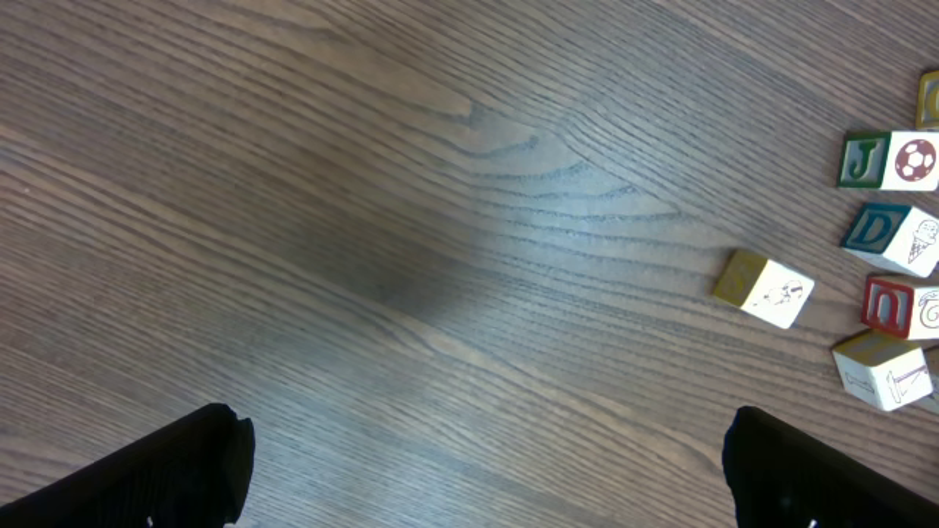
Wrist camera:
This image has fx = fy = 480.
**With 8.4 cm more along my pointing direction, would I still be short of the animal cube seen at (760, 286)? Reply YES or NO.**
YES.

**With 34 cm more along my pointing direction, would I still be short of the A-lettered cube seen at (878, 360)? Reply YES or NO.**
NO.

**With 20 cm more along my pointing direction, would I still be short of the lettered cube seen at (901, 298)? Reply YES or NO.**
NO.

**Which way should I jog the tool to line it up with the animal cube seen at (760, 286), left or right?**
Hmm, right.

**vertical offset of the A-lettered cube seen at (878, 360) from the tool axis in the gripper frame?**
Move the gripper 9.4 cm down.

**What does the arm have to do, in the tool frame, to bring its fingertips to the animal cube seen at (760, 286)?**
It's 15.4 cm to the right, 4.9 cm down and 15.0 cm forward.

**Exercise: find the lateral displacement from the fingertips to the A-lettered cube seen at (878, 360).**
About 23.1 cm to the right.

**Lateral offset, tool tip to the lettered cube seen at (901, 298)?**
24.2 cm to the right, approximately.

